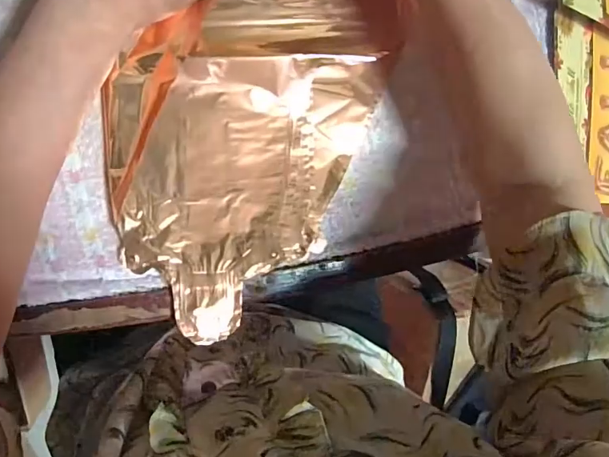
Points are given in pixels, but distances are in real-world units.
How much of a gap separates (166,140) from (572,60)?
352 mm

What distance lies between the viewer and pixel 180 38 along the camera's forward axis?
269 millimetres

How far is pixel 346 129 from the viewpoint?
0.33m

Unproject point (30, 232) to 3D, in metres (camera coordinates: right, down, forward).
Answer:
(-0.142, 0.004, 0.231)

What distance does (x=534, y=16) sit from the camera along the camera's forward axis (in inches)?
14.36

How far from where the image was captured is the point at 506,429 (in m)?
0.25

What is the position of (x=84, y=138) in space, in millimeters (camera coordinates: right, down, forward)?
(-130, -53, 269)

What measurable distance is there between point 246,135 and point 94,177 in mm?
98

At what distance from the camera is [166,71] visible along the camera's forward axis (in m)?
0.27

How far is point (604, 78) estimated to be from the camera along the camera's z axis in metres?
0.40

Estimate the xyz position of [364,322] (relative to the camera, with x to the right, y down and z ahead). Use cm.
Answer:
(6.7, 10.1, 52.9)

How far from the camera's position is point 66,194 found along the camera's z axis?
0.889ft

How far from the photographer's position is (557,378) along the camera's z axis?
0.23 m

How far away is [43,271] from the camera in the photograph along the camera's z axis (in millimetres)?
270
